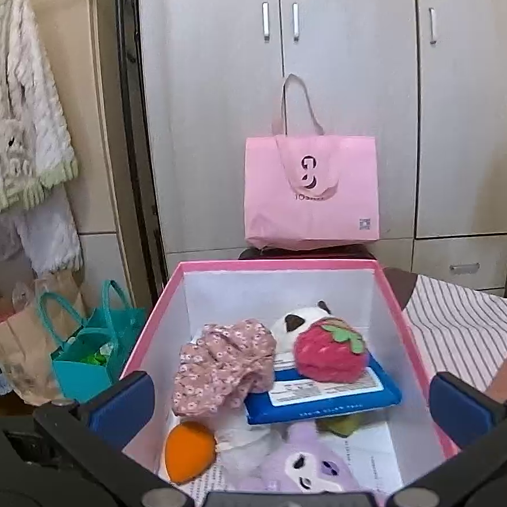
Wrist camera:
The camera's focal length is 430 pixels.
Q1. For a robot that picked up the fuzzy red strawberry toy, which way would it carry it to reach the orange sponge, left or right in the frame?
A1. Left

Q2. To be placed on the fuzzy red strawberry toy, does the orange sponge have to go down or up in the frame?
A2. Up

Q3. Would a finger opening of 10 cm be wide enough for the fuzzy red strawberry toy?
A3. Yes

